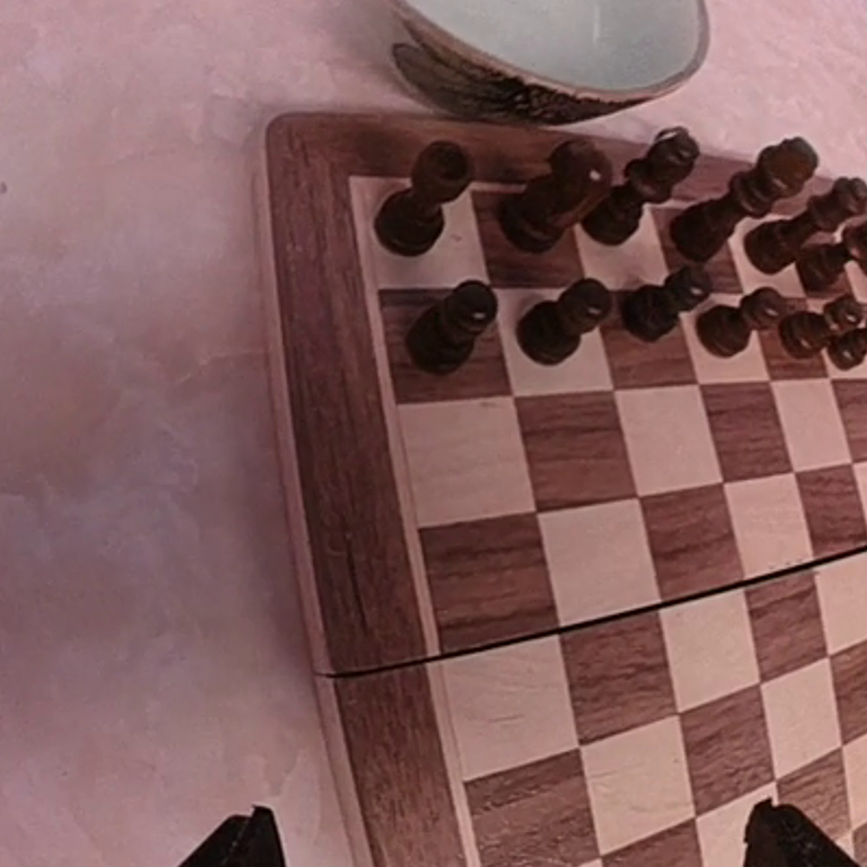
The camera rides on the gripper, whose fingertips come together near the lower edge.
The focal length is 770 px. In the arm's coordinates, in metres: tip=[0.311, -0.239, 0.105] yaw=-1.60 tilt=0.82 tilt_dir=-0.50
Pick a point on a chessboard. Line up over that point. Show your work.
Chessboard: at (637, 589)
Spot straight below the gripper: (368, 784)
Gap right in the image: about 0.070 m
Gap up in the image: about 0.045 m
Image right, in the arm's axes = (cos(yaw), sin(yaw)) = (cos(-1.60), sin(-1.60)) = (-0.029, -1.000)
Image up, in the arm's axes = (-sin(yaw), cos(yaw)) = (1.000, -0.029)
Move = gap right * image right + gap up * image up = 0.070 * (-0.029, -1.000) + 0.045 * (1.000, -0.029) = (0.043, -0.071) m
Target = tip + move = (0.311, -0.239) + (0.043, -0.071) = (0.354, -0.310) m
Length of the move = sqrt(0.043^2 + (-0.071)^2) = 0.083 m
Already lined up (within 0.02 m)? 0.083 >= 0.02, so no
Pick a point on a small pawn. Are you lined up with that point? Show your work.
Small pawn: at (444, 335)
Spot straight below the gripper: (368, 784)
Gap right in the image: about 0.014 m
Gap up in the image: about 0.101 m
Image right, in the arm's axes = (cos(yaw), sin(yaw)) = (cos(-1.60), sin(-1.60)) = (-0.029, -1.000)
Image up, in the arm's axes = (-sin(yaw), cos(yaw)) = (1.000, -0.029)
Move = gap right * image right + gap up * image up = 0.014 * (-0.029, -1.000) + 0.101 * (1.000, -0.029) = (0.101, -0.017) m
Target = tip + move = (0.311, -0.239) + (0.101, -0.017) = (0.412, -0.256) m
Length of the move = sqrt(0.101^2 + (-0.017)^2) = 0.102 m
Lined up (within 0.02 m)? 0.102 >= 0.02, so no
